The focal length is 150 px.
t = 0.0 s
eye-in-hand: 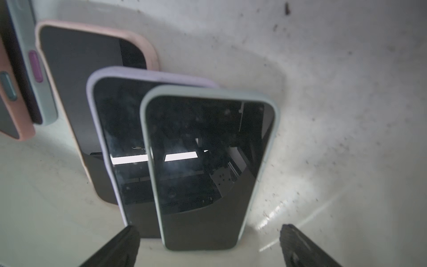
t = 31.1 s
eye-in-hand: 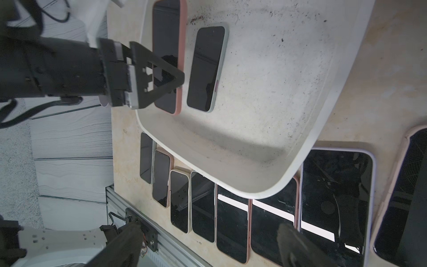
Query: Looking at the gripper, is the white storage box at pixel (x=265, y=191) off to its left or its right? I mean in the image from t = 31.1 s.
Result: right
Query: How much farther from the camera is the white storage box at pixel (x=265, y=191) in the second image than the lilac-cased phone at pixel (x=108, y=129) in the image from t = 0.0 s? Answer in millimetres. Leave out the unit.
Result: 91
